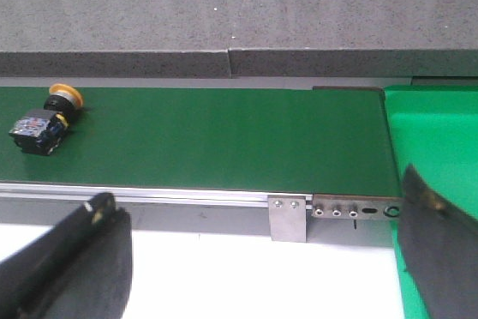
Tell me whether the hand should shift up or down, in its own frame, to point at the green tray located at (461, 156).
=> Move the gripper down.
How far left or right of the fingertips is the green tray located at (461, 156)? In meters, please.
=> Best guess: 0.230 meters to the right.
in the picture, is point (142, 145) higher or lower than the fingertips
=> In the picture, point (142, 145) appears higher than the fingertips.
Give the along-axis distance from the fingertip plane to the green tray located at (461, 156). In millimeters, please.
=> Still 331 millimeters.
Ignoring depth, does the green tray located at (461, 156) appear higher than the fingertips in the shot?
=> Yes.
